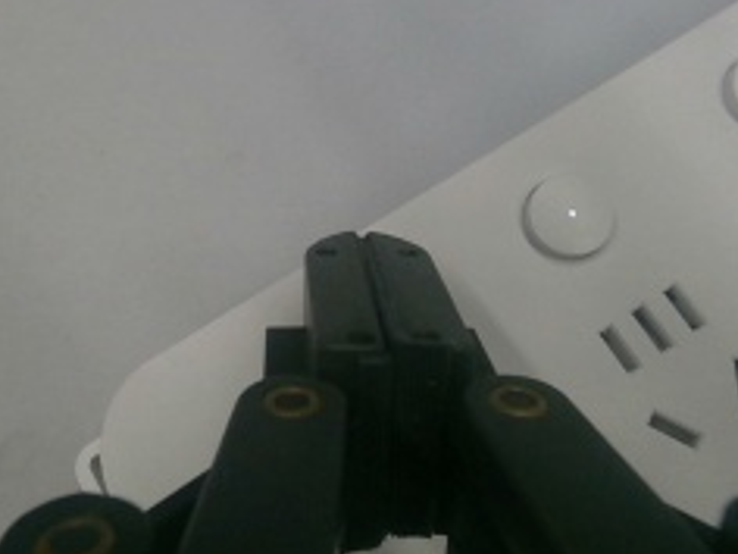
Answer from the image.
Would you say the point at (4, 51) is behind the point at (648, 402), depth-wise, from the camera's view? True or false?
Answer:
true
Would you say the point at (426, 4) is behind the point at (564, 242), depth-wise, from the camera's view? True or false?
Answer:
true
Would you say the point at (370, 277) is behind the point at (448, 114), depth-wise, from the camera's view? True or false?
Answer:
false
I need the actual distance from the point at (448, 114) to the point at (195, 92), not the on-screen one.
Answer:
5.8cm
